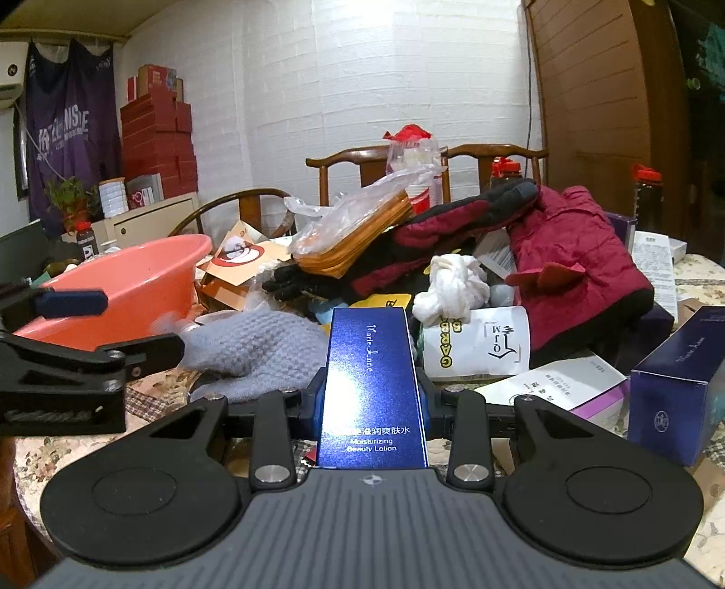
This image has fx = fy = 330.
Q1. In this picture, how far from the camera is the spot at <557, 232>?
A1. 27.0 centimeters

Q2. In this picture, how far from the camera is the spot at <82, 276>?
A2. 44.0 centimeters

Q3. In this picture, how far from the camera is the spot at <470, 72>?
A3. 126.8 centimeters

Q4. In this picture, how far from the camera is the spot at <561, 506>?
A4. 4.3 centimeters

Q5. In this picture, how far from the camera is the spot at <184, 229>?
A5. 147.6 centimeters

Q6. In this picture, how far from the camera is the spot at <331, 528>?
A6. 4.5 centimeters

